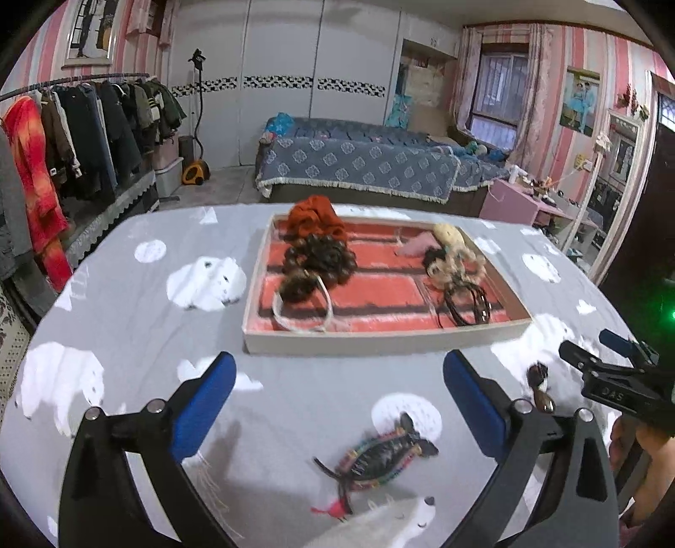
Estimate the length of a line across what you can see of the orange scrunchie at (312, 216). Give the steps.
Physical size ≈ 7.5 cm
Edge pixels: (289, 214), (339, 218)
Apparent size = sqrt((339 - 289)^2 + (218 - 214)^2) = 50 px
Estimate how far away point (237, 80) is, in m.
2.399
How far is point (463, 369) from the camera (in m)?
0.088
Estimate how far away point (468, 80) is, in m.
2.384
